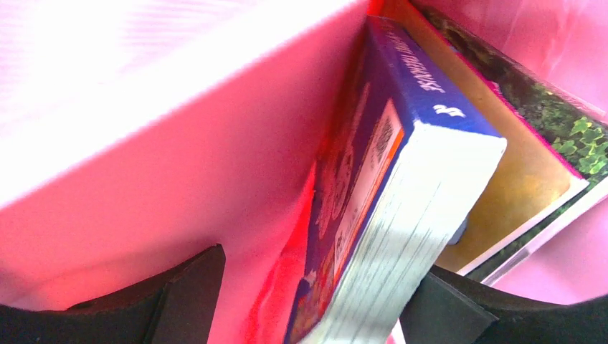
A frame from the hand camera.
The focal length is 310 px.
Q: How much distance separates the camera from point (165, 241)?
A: ~0.113 m
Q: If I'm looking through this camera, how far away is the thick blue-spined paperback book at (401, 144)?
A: ~0.075 m
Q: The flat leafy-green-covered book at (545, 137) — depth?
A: ~0.132 m
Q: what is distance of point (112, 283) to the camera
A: ~0.101 m
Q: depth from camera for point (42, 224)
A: ~0.073 m
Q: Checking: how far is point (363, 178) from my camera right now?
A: ~0.098 m
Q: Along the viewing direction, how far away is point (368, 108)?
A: ~0.115 m
